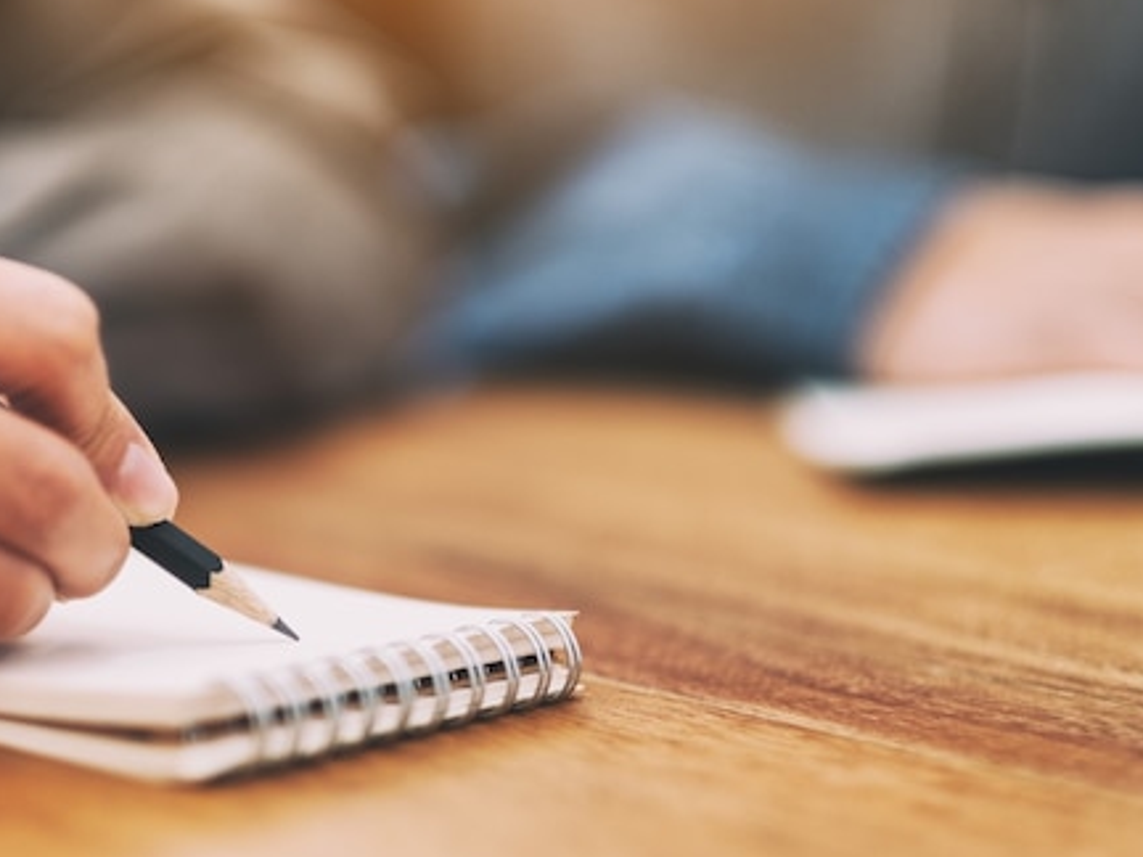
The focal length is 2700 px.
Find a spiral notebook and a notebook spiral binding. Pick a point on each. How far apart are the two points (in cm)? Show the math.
Spiral notebook: pixel (236, 678), depth ~ 41.7 cm
Notebook spiral binding: pixel (408, 689), depth ~ 43.5 cm
Difference in the image plane ~ 2.7 cm
Depth difference = 43.5 - 41.7 = 1.8 cm
Distance = sqrt(difference in the image plane**2 + depth difference**2) = sqrt(2.7**2 + 1.8**2) = 3.2 cm
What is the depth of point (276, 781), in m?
0.423
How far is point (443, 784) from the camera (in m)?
0.424
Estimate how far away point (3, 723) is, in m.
0.435
